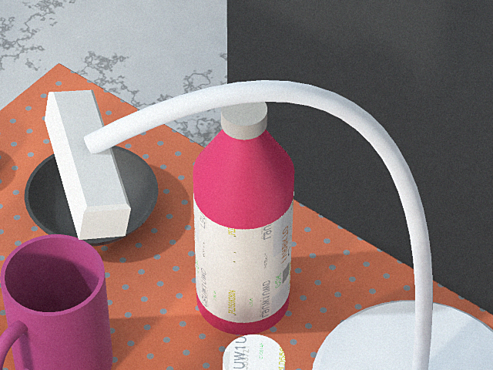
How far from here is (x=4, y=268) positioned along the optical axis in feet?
3.570

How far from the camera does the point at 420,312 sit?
3.472 ft

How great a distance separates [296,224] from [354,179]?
1.255 ft

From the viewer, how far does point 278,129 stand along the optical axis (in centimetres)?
164.9

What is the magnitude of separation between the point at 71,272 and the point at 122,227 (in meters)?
0.294

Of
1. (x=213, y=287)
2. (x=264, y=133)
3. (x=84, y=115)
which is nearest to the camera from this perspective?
(x=84, y=115)

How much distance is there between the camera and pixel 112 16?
2.313 m

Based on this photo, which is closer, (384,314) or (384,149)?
(384,149)

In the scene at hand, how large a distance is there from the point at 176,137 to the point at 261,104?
0.262 metres

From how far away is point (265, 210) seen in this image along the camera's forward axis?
1.076 metres

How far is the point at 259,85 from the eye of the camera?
2.830ft

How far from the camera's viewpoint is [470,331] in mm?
1155

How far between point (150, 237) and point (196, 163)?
156 millimetres

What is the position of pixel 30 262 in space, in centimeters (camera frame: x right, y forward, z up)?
(-14.9, 111.7, -5.3)

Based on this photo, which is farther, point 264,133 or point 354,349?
point 354,349

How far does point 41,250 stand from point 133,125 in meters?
0.283

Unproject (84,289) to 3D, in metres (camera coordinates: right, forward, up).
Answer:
(-0.114, 1.142, -0.073)

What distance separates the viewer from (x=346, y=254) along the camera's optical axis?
1225 millimetres

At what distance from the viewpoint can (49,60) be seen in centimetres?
225.3

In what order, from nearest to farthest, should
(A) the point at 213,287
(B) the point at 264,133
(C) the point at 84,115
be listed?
(C) the point at 84,115
(B) the point at 264,133
(A) the point at 213,287

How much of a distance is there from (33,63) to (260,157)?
1.234 meters

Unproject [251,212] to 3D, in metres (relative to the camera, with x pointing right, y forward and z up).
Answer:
(0.003, 1.073, -0.018)

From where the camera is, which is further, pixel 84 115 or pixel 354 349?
pixel 354 349
